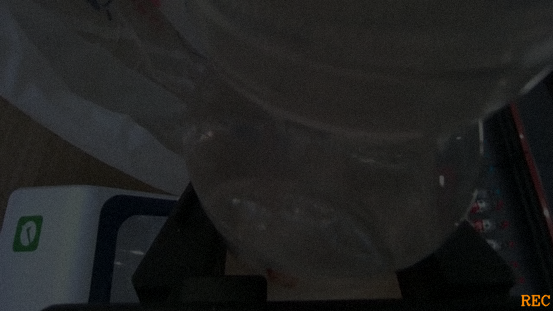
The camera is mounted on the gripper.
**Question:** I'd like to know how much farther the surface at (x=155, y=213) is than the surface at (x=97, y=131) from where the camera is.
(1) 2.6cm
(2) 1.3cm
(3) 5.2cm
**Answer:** 1

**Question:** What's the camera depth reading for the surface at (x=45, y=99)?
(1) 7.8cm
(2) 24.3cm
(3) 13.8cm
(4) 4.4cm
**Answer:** 3

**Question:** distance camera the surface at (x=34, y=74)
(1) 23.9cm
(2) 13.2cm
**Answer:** 2

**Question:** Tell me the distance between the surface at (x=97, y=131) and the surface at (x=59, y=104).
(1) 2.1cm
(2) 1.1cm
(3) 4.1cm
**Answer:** 1

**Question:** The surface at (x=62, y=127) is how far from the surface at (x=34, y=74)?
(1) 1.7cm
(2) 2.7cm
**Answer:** 2

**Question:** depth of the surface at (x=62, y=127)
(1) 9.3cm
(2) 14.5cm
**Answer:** 2

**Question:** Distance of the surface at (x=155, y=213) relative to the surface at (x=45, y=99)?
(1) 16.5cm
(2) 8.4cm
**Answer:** 2

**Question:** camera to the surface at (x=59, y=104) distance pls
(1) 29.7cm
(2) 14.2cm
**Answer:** 2

